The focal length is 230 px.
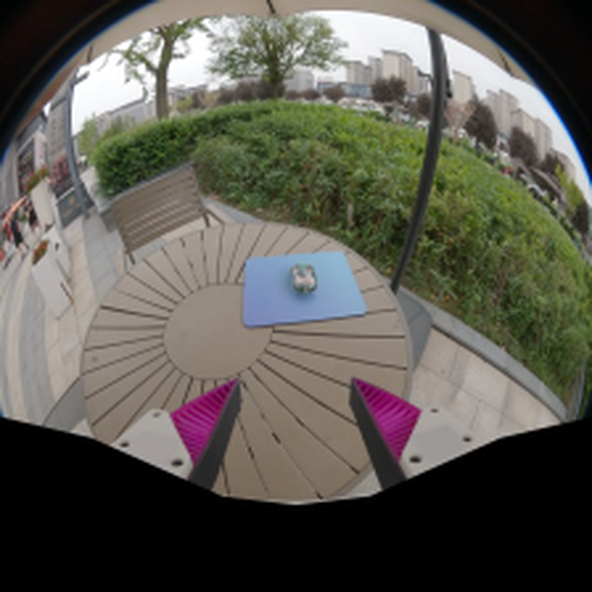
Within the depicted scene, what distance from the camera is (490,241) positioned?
1036mm

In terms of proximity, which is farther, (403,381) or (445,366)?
(445,366)

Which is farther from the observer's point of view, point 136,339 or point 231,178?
point 231,178

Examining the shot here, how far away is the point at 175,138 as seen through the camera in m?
2.468

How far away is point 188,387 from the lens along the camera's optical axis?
0.374 metres

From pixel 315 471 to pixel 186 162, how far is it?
150.48 inches

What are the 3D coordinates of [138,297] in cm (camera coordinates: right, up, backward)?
(-42.1, -0.6, -51.3)

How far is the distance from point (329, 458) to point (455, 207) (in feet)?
4.985

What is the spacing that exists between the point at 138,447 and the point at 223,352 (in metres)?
0.373

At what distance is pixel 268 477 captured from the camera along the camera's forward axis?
27.3cm

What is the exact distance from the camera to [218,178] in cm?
235.0

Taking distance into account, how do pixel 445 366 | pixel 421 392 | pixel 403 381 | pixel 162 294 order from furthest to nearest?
1. pixel 445 366
2. pixel 421 392
3. pixel 162 294
4. pixel 403 381

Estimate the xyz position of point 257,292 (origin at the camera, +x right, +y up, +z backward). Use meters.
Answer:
(-0.088, 0.007, -0.521)

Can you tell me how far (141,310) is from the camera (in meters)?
0.485

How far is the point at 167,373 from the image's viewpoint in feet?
1.261

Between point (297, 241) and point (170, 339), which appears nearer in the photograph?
point (170, 339)

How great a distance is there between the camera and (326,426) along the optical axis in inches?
13.06

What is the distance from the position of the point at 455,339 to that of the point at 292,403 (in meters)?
1.440

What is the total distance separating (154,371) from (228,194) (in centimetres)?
240.8

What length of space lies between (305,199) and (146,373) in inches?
73.06

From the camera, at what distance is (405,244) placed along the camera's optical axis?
0.897 m

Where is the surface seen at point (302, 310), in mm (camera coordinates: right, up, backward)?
(13, -32, -487)

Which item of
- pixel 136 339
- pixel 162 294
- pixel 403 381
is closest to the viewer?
pixel 403 381
